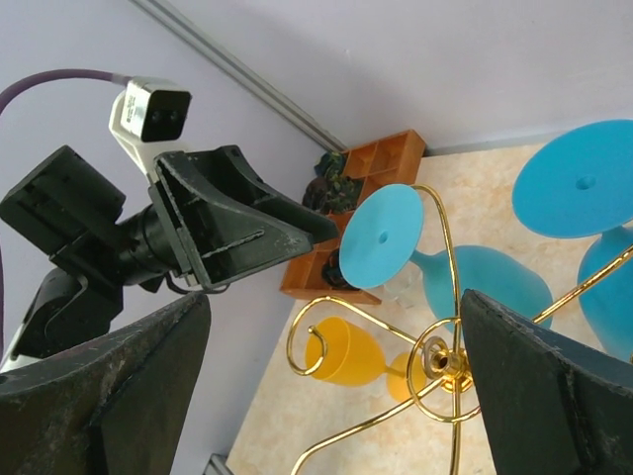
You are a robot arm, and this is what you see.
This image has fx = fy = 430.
Estimate depth: the surface at column 34, row 99.
[A] 71 cm
[B] 19 cm
[C] 137 cm
[D] 36 cm
[A] 71 cm
what's the real distance the surface at column 338, row 79 to the surface at column 104, row 332
[A] 130 cm
[B] 60 cm
[C] 27 cm
[D] 13 cm
[B] 60 cm
Camera distance of the surface at column 300, row 293?
[A] 189 cm
[B] 88 cm
[C] 41 cm
[B] 88 cm
